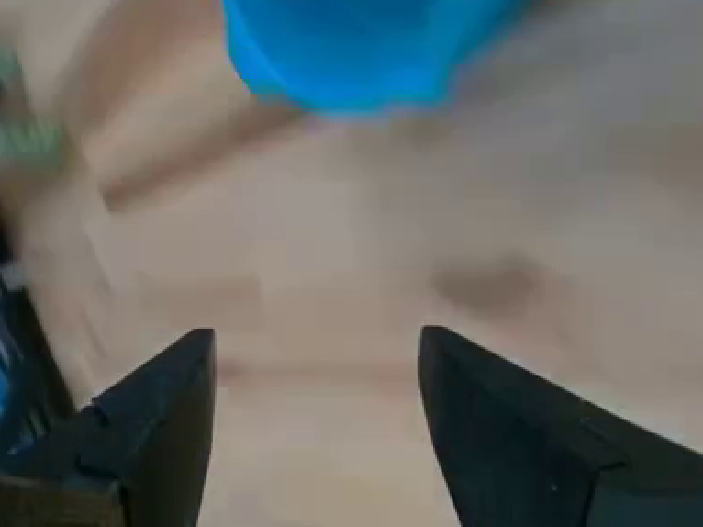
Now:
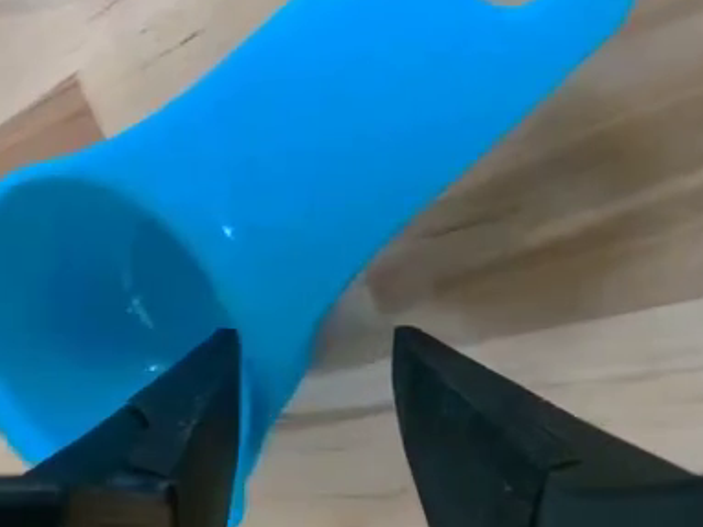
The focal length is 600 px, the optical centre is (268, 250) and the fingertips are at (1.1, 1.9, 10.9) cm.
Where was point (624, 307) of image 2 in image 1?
out of view
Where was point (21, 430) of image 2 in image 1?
[270, 75]
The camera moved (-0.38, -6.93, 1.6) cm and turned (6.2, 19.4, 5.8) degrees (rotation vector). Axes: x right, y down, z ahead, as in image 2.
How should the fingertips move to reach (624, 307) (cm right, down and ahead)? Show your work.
In image 1: out of view, so can't triangulate
Depth ≈ 10.6 cm
Right of the camera = (x - centre x) × depth / focal length = (624 - 268) × 10.6 / 600 = 6.3 cm
Down from the camera = (y - centre y) × depth / focal length = (307 - 250) × 10.6 / 600 = 1.0 cm
Offset = (right, down, depth) - fingertips = (6.3, 1.0, 10.6) - (1.1, 1.9, 10.9) = (5.2, -0.9, -0.3) cm
Would the fingertips close on that exact spot? no
